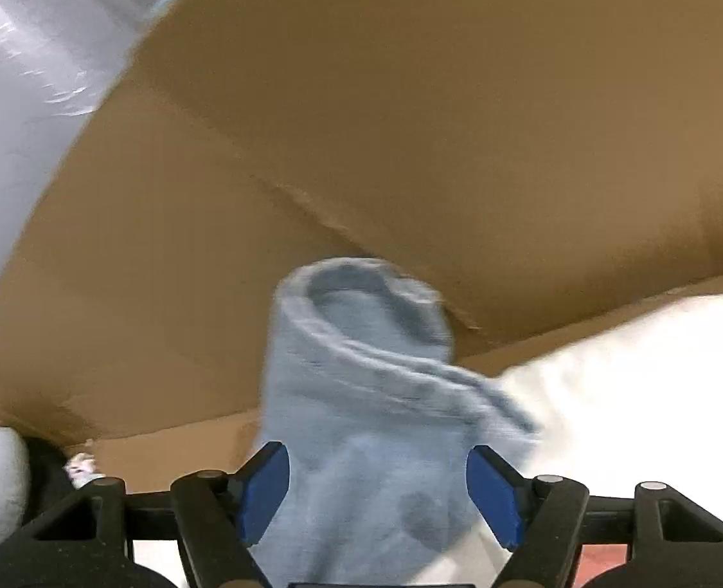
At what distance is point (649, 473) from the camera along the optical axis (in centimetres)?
13.6

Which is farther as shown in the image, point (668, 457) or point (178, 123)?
point (178, 123)

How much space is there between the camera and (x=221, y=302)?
254 millimetres

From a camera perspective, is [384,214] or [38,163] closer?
[384,214]

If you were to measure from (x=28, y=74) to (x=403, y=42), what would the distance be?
0.257 m

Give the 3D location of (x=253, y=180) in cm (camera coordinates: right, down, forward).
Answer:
(-4.2, -4.5, 18.1)

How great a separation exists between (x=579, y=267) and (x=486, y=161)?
2.49 inches

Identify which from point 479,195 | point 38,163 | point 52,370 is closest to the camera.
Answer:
point 479,195

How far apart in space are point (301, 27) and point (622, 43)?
0.283 ft

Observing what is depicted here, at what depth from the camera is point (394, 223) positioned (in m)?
0.178

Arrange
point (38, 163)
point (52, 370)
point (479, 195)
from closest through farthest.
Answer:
point (479, 195) < point (38, 163) < point (52, 370)

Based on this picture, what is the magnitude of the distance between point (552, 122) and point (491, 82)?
0.073 feet

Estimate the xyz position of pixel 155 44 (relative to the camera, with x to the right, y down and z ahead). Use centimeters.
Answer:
(-6.6, -8.0, 12.8)

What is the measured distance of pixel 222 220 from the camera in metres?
0.203

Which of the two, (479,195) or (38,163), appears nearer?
(479,195)

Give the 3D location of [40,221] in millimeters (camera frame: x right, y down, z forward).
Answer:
(-183, -45, 226)

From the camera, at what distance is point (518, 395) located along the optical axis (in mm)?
192

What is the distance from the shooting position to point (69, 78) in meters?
0.237

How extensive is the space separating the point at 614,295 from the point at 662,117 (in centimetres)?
8.8

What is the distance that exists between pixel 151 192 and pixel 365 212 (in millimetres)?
99

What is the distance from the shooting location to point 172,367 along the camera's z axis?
13.03 inches

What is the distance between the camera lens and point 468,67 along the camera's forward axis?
0.120 m

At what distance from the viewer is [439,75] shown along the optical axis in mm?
124
